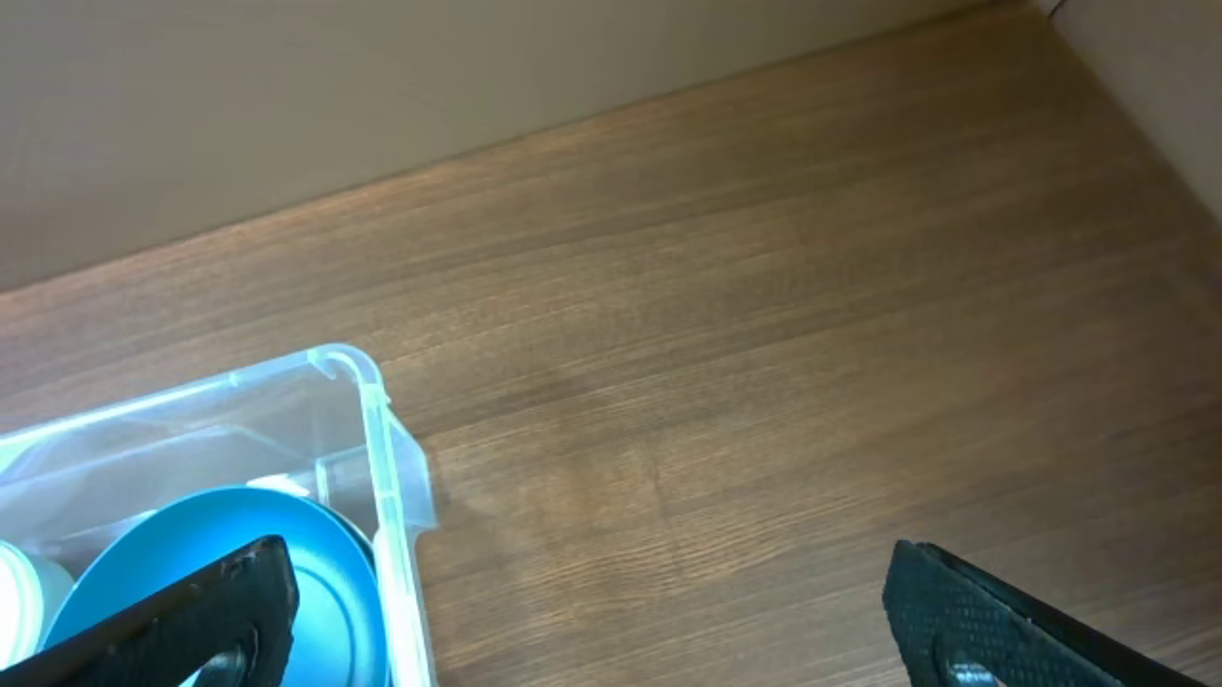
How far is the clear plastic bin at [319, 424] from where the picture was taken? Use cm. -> 38.0 centimetres or so.
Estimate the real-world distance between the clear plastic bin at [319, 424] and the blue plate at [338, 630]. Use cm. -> Looks like 12.4 centimetres.
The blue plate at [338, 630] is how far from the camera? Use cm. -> 37.0 centimetres.
